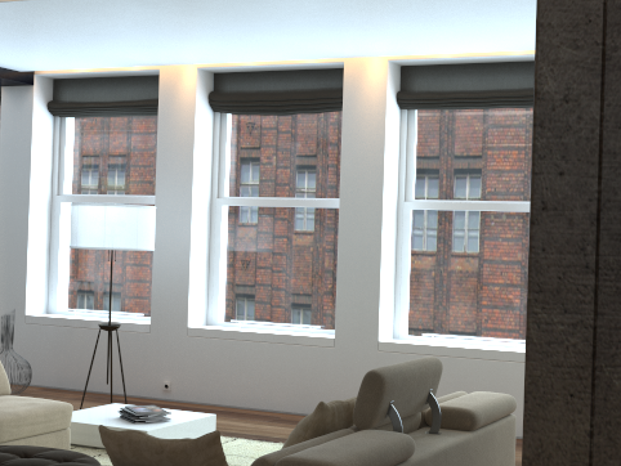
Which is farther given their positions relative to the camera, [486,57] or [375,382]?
[486,57]

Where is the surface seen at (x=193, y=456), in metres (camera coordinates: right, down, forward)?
(-0.43, 0.82, 4.22)

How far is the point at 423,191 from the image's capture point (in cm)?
967

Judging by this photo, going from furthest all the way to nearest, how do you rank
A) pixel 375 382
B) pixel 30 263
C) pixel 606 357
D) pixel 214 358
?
pixel 30 263, pixel 214 358, pixel 375 382, pixel 606 357

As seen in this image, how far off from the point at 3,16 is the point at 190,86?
246cm

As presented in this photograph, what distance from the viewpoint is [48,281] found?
445 inches

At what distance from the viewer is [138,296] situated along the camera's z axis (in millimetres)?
10853

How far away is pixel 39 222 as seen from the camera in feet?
36.6

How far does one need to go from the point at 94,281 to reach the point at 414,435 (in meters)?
6.30

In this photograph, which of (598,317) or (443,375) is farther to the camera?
(443,375)

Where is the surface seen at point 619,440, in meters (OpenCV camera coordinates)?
(0.45, 0.30, 1.65)

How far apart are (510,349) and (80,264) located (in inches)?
174

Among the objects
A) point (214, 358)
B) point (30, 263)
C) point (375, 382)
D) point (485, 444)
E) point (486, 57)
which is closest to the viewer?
point (375, 382)

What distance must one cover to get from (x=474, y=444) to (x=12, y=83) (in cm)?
697

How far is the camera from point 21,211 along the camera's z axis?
436 inches

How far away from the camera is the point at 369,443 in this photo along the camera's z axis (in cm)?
449

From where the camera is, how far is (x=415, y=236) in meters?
9.65

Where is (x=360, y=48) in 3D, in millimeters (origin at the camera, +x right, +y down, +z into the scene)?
(386, -1438, 8876)

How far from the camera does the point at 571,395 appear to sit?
1.68 metres

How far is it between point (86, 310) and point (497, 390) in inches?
166

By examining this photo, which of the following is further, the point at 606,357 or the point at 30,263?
the point at 30,263

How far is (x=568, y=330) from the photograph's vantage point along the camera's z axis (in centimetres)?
169

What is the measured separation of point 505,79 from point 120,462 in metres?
5.83
